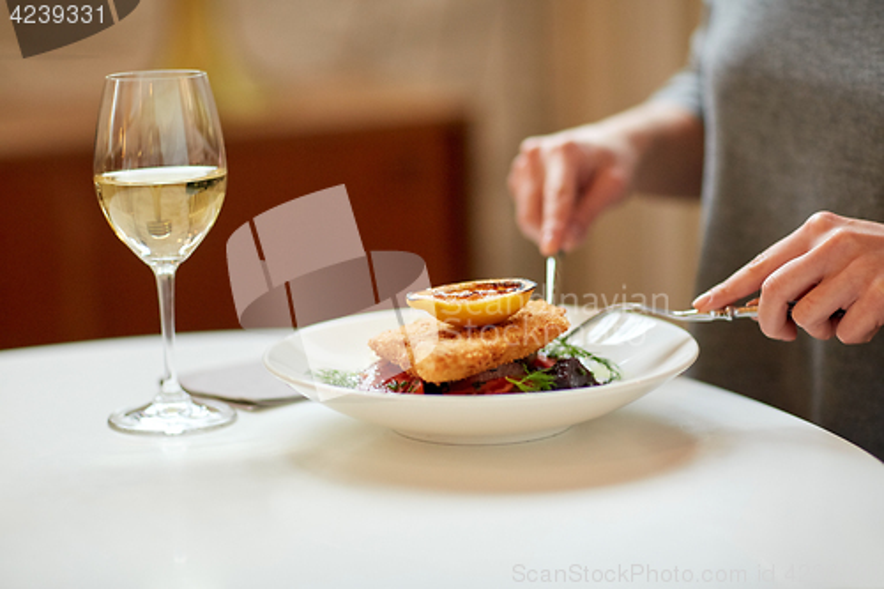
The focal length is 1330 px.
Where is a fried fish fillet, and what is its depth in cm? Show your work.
Position in the image: (469, 344)
Endpoints: (377, 354), (568, 324)
Size in pixels = sqrt((568 - 377)**2 + (354 - 324)**2) = 193 px
True size ~ 11.9 cm
Depth = focal length * true size / size in pixels = 1330 * 11.9 / 193 = 82.0 cm
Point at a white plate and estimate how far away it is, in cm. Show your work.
Position in the image: (483, 413)
Endpoints: (278, 377), (692, 363)
Size in pixels = sqrt((692 - 278)**2 + (377 - 363)**2) = 414 px
True size ~ 24.6 cm
Depth = focal length * true size / size in pixels = 1330 * 24.6 / 414 = 79.0 cm
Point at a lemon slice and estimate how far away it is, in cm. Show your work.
Position in the image: (474, 301)
Endpoints: (411, 306), (529, 296)
Size in pixels = sqrt((529 - 411)**2 + (306 - 296)**2) = 118 px
True size ~ 7.4 cm
Depth = focal length * true size / size in pixels = 1330 * 7.4 / 118 = 83.4 cm
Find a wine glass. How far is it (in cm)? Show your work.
Position in the image: (161, 209)
Endpoints: (154, 71), (172, 432)
Size in pixels = sqrt((172 - 154)**2 + (432 - 71)**2) = 361 px
True size ~ 23.2 cm
Depth = focal length * true size / size in pixels = 1330 * 23.2 / 361 = 85.5 cm
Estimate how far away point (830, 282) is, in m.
0.826
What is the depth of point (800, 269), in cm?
81.9
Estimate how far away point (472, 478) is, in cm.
77.0
